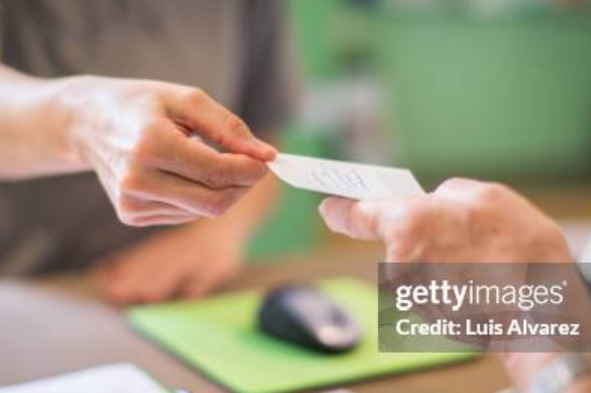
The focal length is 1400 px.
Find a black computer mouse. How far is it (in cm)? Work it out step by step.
Position in the image: (308, 318)
Opposite edges: (263, 303), (360, 338)
Apparent size = √((360 − 263)² + (338 − 303)²) = 103 px
Actual size ≈ 7.5 cm
Distance = focal length × actual size ÷ apparent size = 1400 × 7.5 ÷ 103 = 101.9 cm
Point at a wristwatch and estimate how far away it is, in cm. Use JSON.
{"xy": [560, 383], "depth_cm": 72.0}
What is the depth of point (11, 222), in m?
1.224
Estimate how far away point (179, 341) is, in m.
0.998
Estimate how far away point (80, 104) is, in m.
0.842
